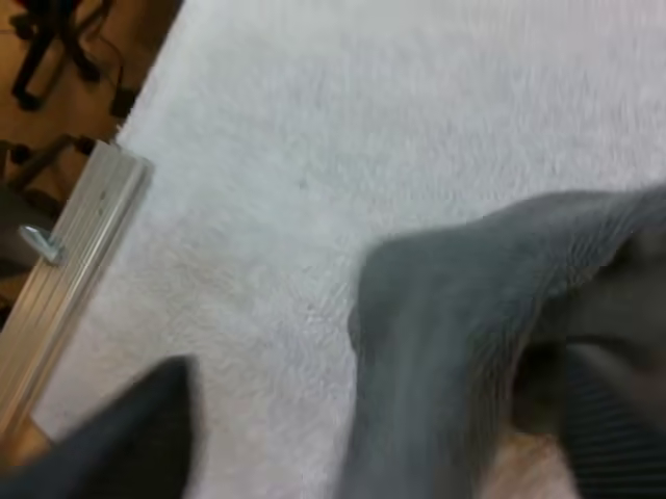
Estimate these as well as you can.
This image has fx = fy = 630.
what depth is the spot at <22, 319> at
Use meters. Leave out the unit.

0.60

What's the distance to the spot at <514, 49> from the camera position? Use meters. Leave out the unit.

0.41

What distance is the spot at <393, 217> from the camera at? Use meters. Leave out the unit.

0.43

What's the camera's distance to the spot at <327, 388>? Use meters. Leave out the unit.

0.42

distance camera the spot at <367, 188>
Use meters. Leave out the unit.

0.45

